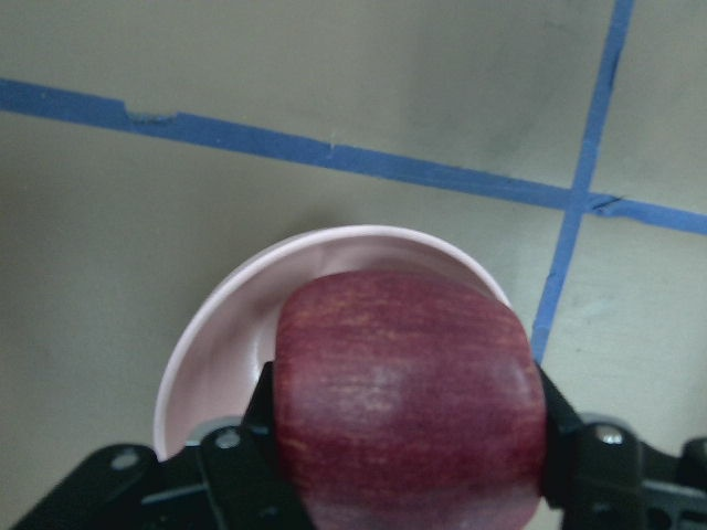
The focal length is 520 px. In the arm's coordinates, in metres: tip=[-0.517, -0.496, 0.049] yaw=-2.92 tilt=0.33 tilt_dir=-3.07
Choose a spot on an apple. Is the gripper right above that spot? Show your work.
Apple: pixel (409, 398)
Where the gripper would land: (399, 388)
Gap right in the image ≈ -0.011 m
Gap up in the image ≈ 0.017 m
Image right, in the arm's axes = (cos(yaw), sin(yaw)) = (cos(-2.92), sin(-2.92)) = (-0.976, -0.220)
Image up, in the arm's axes = (-sin(yaw), cos(yaw)) = (0.220, -0.976)
Move = gap right × image right + gap up × image up = -0.011 × (-0.976, -0.220) + 0.017 × (0.220, -0.976) = (0.014, -0.014) m
Target = tip + move = (-0.517, -0.496) + (0.014, -0.014) = (-0.503, -0.510) m
Length of the move = √(0.014² + (-0.014)²) = 0.01980 m
Lined up (within 0.02 m)? 0.01980 < 0.02, so yes
